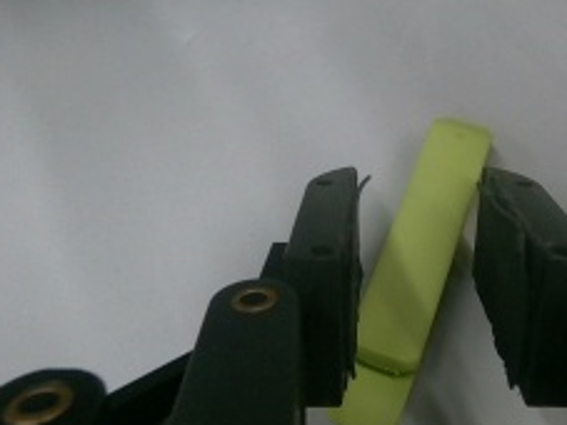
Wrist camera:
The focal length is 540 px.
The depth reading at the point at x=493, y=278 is 0.082 meters.
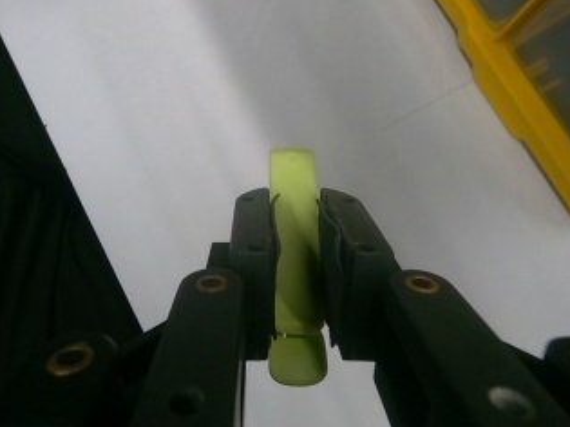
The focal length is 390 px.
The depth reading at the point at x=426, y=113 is 0.282 meters.
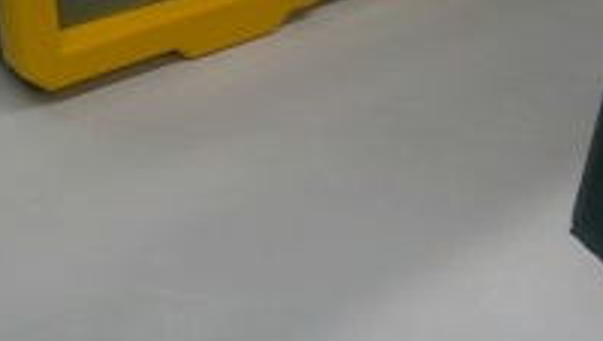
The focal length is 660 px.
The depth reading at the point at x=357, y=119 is 0.272 meters.
